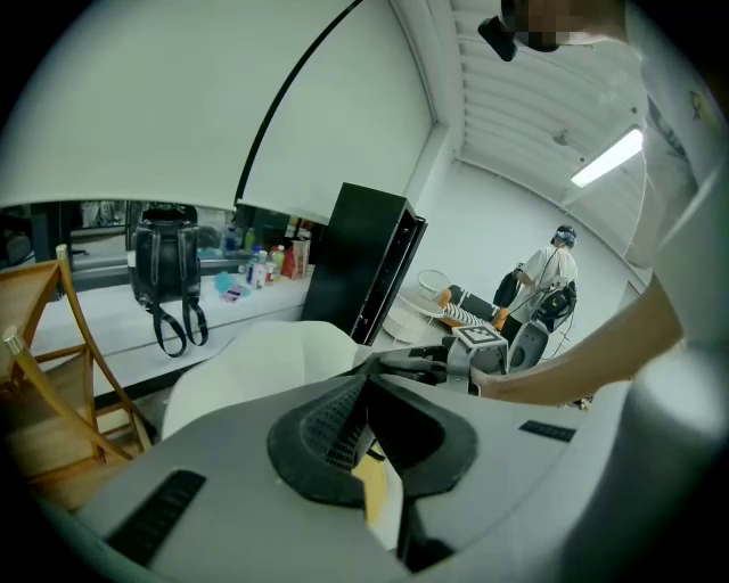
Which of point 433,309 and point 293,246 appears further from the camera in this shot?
point 433,309

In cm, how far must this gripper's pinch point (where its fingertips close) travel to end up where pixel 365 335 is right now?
120.2

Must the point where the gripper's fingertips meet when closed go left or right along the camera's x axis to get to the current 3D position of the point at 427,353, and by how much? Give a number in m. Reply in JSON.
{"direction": "right", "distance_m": 0.086}

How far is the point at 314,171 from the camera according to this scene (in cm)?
86.5

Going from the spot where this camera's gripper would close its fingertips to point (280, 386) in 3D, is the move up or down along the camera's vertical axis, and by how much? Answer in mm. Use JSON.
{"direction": "down", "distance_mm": 254}

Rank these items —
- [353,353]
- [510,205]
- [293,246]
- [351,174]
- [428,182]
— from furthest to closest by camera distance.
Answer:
[510,205], [428,182], [351,174], [293,246], [353,353]

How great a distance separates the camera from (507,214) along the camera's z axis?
2215 mm

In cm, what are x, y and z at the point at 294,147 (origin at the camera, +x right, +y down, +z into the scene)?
(-35.6, -72.1, 68.1)

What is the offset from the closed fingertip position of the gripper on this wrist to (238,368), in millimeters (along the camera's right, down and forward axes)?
(-362, 166, 283)

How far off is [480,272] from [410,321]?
179.6cm

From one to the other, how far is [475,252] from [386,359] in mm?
3004

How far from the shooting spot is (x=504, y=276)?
94.39 inches

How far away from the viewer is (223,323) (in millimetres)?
618

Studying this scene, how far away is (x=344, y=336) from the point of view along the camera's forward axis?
0.69 meters

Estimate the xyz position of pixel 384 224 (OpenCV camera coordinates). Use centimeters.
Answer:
(8.7, -29.5, 74.3)

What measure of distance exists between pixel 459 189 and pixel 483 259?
1.25 m

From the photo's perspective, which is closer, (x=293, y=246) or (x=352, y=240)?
(x=352, y=240)

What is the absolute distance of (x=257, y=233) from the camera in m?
1.10

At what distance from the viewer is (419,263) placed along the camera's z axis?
294.3 centimetres

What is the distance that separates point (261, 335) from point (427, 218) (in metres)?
2.86

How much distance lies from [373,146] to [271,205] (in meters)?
0.94

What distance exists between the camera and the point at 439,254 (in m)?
2.79

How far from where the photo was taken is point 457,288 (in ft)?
8.92

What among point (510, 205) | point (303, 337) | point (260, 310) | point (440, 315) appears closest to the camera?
point (303, 337)

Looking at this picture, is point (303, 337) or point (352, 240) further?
point (352, 240)

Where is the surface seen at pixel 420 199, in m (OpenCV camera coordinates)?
(0.705, -1.148, 1.974)

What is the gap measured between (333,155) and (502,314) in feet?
9.48
